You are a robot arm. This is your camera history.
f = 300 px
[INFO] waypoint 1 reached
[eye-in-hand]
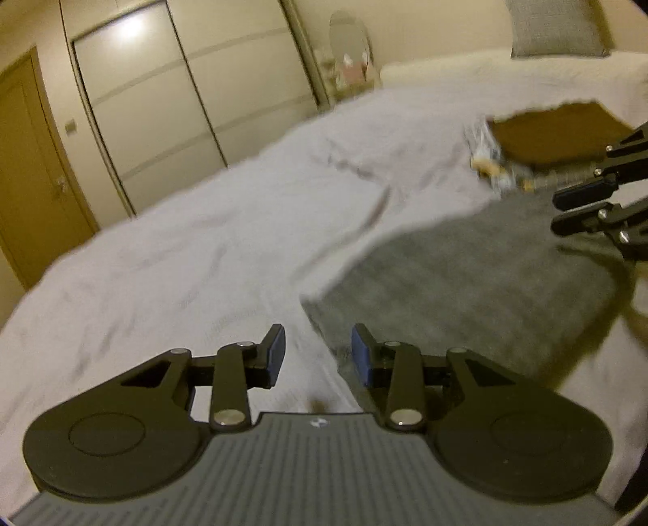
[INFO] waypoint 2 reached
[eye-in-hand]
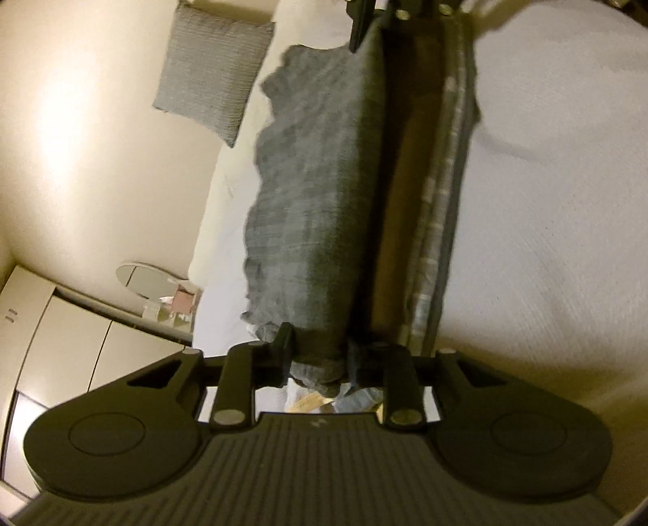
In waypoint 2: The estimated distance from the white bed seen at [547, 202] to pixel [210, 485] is 121 mm.
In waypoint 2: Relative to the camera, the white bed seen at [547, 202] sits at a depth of 80 mm.
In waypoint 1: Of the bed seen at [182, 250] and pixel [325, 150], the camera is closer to the bed seen at [182, 250].
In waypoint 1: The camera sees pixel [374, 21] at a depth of 1244 mm.
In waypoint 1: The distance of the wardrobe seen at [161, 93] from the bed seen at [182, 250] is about 1562 mm.
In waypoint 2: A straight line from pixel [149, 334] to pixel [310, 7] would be 1987 mm long.
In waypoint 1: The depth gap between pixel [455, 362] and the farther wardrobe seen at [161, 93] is 1372 mm.
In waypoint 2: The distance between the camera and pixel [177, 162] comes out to 1006 mm.
